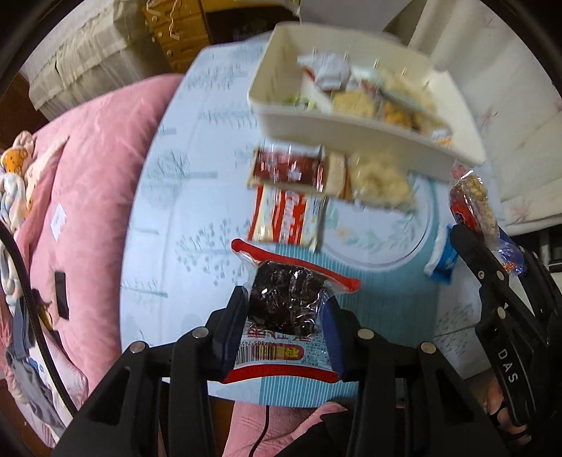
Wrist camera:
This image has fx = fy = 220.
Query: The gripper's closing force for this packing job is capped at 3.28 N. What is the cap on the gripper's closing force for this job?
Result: 3.28 N
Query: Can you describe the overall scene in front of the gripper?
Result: A black gripper holds a clear-fronted packet with red edges and dark contents above a light blue patterned table. Several other snack packets lie on the table, and an open white box with more items inside sits at the back. Pink fabric runs along the left side, and another black gripper holds a packet at the right.
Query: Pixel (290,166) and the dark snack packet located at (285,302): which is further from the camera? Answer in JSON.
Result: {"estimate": "pixel (290,166)"}
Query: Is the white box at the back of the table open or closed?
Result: The white box is open at the top.
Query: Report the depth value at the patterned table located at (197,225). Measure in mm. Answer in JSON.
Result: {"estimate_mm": 257}
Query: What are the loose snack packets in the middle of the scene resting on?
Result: The light blue patterned table
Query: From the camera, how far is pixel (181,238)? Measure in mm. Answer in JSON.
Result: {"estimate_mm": 255}
